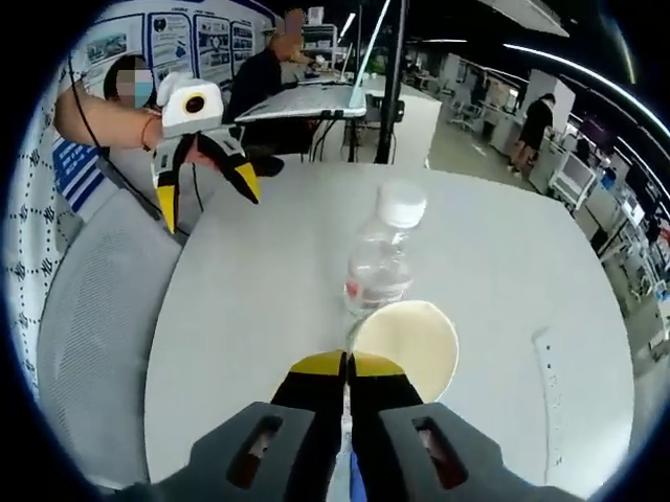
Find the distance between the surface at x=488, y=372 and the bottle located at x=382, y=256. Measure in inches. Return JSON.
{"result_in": 9.1}
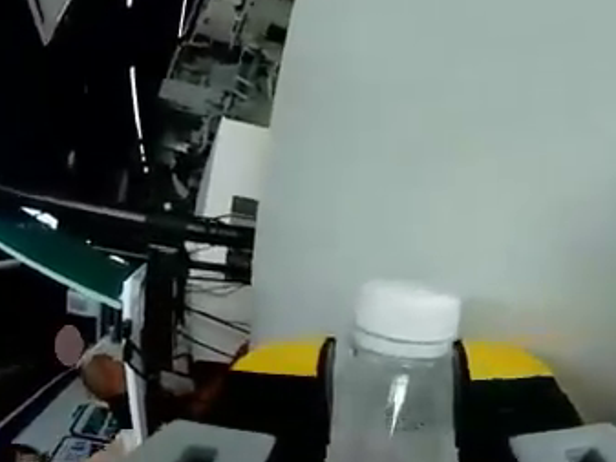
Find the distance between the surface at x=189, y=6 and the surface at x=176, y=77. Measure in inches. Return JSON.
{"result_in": 41.6}
